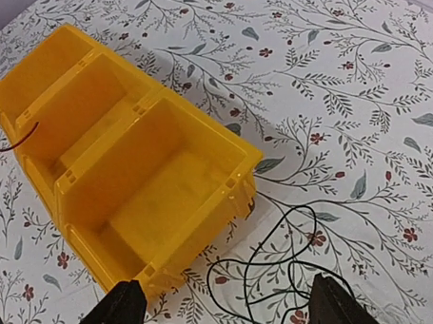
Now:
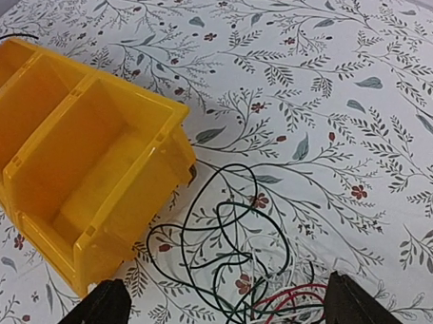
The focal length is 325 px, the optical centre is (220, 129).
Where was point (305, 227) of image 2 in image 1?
[358, 267]
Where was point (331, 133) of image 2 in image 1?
[388, 172]
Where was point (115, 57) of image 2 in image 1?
[163, 65]
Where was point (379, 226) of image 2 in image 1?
[425, 269]
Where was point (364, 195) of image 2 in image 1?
[414, 238]
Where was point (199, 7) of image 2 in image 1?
[251, 16]
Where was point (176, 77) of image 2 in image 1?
[231, 96]
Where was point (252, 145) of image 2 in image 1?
[311, 180]
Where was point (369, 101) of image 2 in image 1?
[425, 139]
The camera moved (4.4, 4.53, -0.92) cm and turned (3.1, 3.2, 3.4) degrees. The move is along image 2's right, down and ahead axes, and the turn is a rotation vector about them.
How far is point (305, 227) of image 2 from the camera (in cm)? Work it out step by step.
Same point in image 1: (358, 267)
Lens distortion: too large to triangulate
Estimated depth ≈ 26.1 cm
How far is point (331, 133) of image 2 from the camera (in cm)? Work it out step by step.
Same point in image 1: (388, 172)
Lens distortion: too large to triangulate
Estimated depth ≈ 30.8 cm
